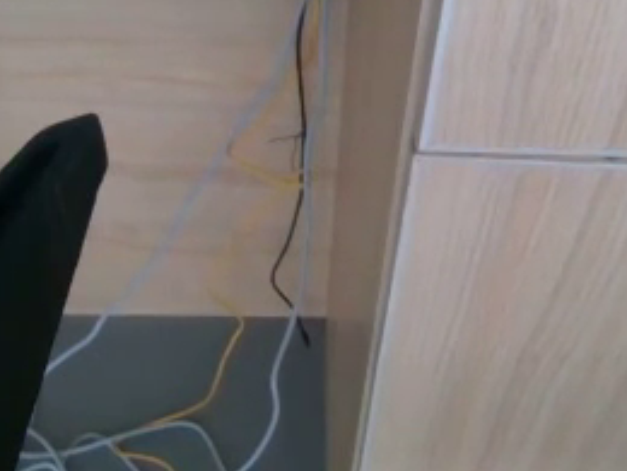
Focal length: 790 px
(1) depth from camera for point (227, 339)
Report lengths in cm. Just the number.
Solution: 127.6
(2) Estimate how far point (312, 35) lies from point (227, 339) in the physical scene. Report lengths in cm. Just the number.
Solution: 55.7
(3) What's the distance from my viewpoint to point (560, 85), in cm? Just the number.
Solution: 33.7
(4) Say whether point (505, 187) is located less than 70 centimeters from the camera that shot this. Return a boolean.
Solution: true
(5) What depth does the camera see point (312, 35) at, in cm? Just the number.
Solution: 89.6
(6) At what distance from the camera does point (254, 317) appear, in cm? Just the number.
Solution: 130.2
